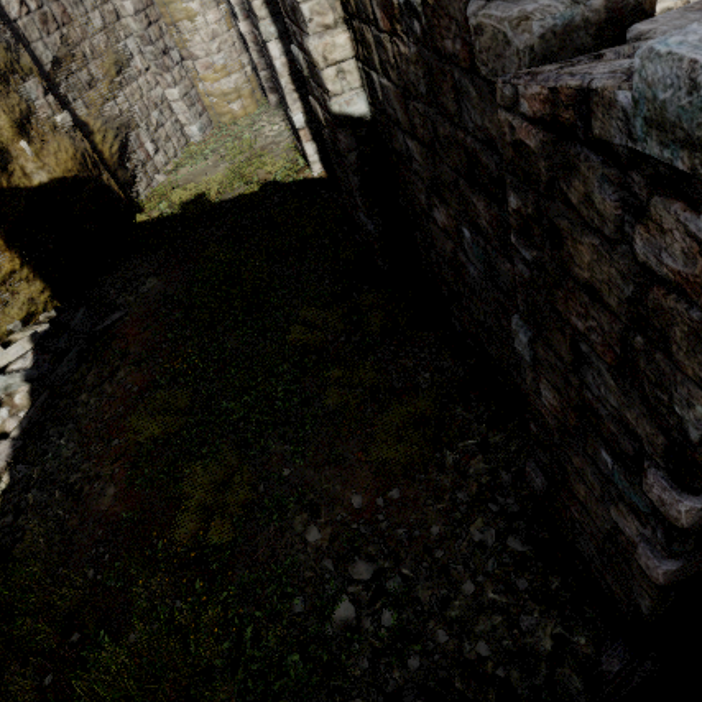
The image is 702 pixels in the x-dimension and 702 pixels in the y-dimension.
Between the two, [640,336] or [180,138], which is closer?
[640,336]

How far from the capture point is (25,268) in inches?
387

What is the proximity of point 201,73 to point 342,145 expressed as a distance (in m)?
9.66

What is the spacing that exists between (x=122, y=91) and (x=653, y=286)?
1343 centimetres

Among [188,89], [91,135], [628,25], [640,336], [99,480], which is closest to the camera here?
[640,336]

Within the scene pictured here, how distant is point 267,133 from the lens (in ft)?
42.5

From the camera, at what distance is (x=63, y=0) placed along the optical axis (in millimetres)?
10301

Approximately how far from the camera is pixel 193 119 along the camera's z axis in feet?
45.3

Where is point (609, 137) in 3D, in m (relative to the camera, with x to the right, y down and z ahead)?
(0.84, -0.70, 1.61)

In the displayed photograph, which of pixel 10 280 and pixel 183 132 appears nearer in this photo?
pixel 10 280

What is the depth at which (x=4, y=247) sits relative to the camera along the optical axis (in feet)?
30.9

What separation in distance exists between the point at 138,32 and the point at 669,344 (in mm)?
14335

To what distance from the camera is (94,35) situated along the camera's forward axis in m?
11.1

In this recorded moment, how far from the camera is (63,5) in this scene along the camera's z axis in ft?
33.8

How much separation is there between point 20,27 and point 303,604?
1113cm

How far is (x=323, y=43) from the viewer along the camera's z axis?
5.10 m

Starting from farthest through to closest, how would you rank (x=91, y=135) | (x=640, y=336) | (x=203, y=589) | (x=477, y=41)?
(x=91, y=135), (x=203, y=589), (x=477, y=41), (x=640, y=336)

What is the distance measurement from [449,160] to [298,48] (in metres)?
3.16

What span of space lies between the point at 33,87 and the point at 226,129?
17.5 ft

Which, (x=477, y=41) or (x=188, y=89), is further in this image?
(x=188, y=89)

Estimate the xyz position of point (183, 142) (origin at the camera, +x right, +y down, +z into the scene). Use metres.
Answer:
(-4.61, -5.80, 14.03)

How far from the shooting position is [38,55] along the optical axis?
9879mm

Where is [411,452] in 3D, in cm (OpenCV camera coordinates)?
(66, 105, 577)
